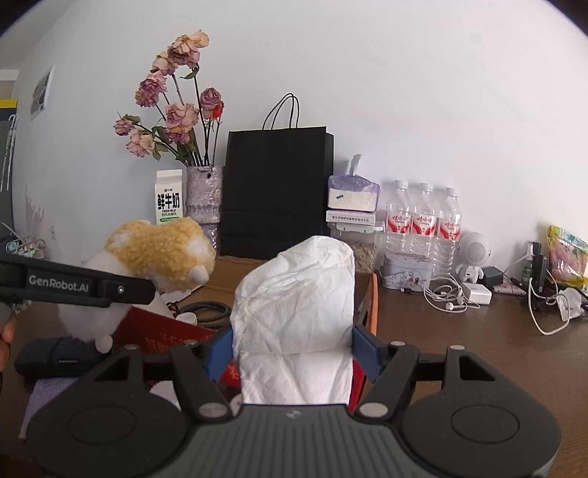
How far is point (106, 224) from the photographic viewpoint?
961mm

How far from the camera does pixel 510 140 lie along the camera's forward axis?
47.7cm

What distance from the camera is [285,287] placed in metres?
0.14

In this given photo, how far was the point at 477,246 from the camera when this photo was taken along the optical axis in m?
0.53

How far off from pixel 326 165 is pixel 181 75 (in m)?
0.61

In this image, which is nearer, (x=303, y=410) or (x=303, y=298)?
(x=303, y=410)

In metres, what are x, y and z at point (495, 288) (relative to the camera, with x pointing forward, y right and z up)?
(0.530, 0.487, -0.055)

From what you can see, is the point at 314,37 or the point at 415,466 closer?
the point at 415,466

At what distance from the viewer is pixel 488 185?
0.53 m

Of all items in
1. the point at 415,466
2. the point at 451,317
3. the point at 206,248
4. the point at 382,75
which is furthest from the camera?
the point at 382,75

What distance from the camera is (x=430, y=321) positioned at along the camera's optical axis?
40.7cm

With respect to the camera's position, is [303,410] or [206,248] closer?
[303,410]

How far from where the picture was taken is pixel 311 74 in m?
0.59

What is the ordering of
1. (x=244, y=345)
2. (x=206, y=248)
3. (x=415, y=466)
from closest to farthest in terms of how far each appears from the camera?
(x=415, y=466) → (x=244, y=345) → (x=206, y=248)

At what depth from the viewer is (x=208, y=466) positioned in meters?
0.04

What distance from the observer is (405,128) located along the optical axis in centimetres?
56.4

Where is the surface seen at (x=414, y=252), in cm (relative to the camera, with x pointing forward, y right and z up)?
(59.2, 27.7, 3.1)

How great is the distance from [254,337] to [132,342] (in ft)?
0.79

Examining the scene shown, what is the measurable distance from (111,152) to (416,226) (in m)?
1.12

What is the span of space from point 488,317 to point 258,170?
0.58 m

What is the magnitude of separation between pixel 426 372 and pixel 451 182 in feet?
2.08

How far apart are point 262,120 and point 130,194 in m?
0.58

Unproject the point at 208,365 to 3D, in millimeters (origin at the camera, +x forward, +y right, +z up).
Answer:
(90, -31, -36)
